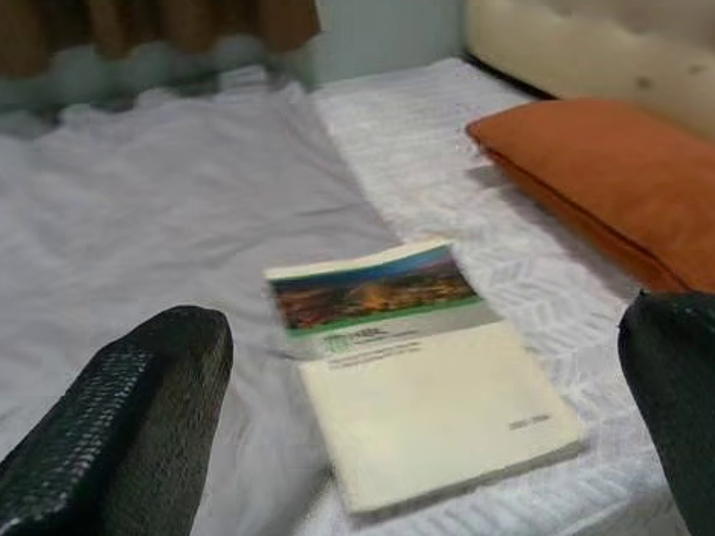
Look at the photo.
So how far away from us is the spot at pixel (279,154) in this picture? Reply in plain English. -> 0.907m.
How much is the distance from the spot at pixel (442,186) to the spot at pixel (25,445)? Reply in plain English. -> ~0.802m
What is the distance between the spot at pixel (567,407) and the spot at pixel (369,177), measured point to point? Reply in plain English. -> I'd say 0.472m.
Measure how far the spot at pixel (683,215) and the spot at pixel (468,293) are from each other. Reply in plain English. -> Around 0.213m.
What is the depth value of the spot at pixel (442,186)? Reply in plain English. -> It's about 0.841m away.
